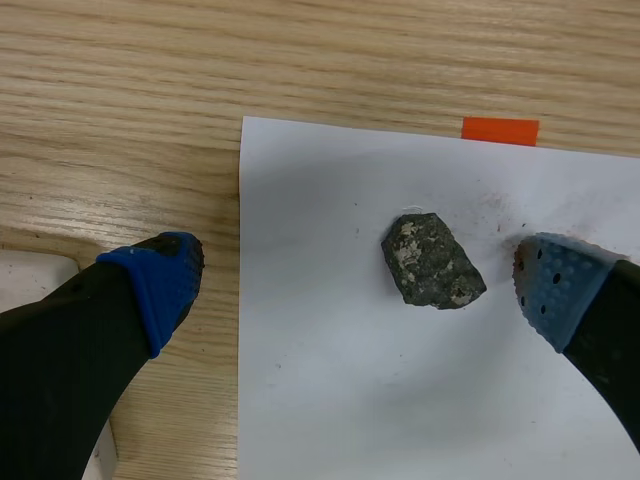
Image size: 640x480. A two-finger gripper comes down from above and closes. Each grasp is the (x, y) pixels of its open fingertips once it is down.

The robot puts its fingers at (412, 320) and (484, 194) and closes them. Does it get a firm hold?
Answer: Yes

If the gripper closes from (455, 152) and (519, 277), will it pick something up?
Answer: No

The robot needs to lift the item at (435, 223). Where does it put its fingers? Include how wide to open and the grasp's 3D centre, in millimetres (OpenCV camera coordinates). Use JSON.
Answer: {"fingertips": [[353, 278], [501, 225]], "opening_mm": 45, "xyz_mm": [30, 2, 117]}

